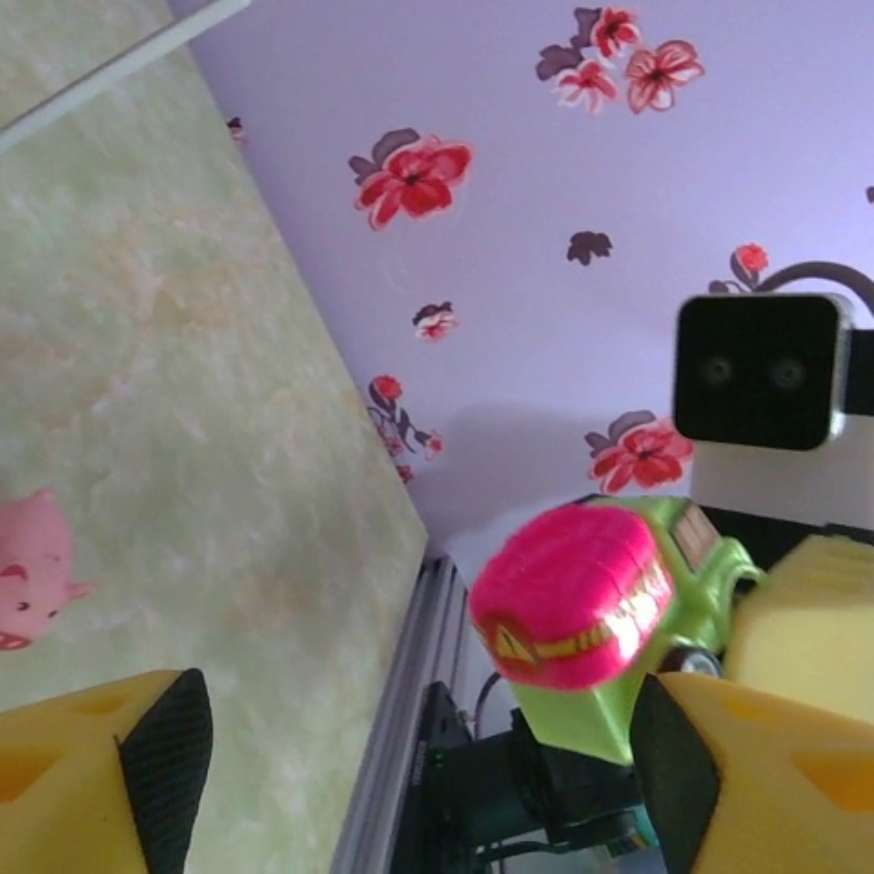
Q1. Under 8 centimeters from my fingertips to the toy located at (11, 587)? Reply YES or NO.
A1. NO.

